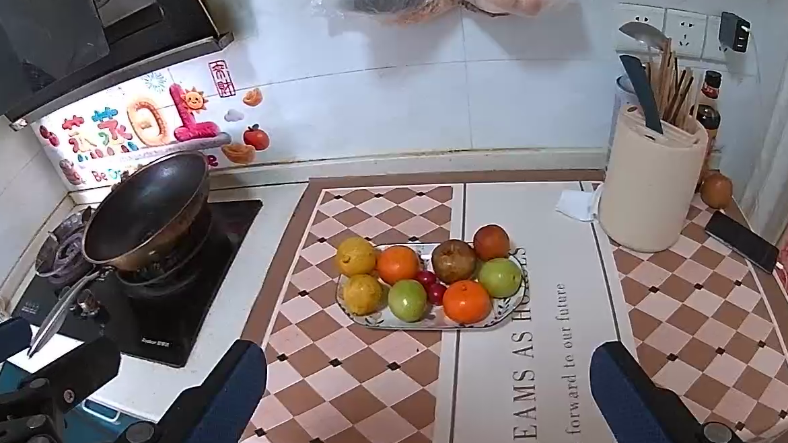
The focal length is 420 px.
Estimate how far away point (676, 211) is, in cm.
55.4
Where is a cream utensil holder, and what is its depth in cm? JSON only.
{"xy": [651, 176], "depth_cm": 52.7}
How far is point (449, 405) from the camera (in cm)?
48.2
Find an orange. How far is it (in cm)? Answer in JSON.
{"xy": [468, 304], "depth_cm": 53.0}
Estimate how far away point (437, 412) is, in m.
0.476
